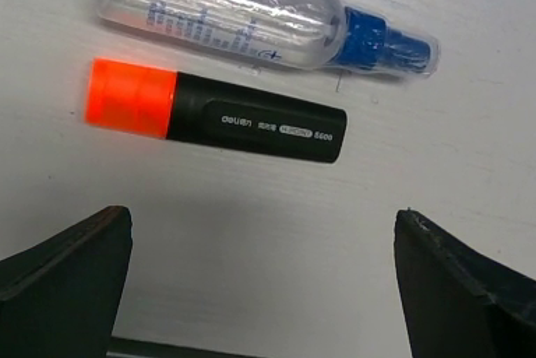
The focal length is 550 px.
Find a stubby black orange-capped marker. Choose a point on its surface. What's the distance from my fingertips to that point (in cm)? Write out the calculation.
Where the fingertips would meet: pixel (260, 221), depth ≈ 14.9 cm
Stubby black orange-capped marker: pixel (137, 98), depth ≈ 21.0 cm
Forward = object depth - fingertip depth = 21.0 - 14.9 = 6.1 cm
Right of the fingertips ≈ -4.9 cm
Down from the fingertips ≈ -4.0 cm
Total distance = √(forward² + right² + down²) = √(6.1² + (-4.9)² + (-4.0)²) = 8.8 cm
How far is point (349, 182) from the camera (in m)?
0.250
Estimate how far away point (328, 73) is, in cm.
23.6
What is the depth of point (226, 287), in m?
0.253
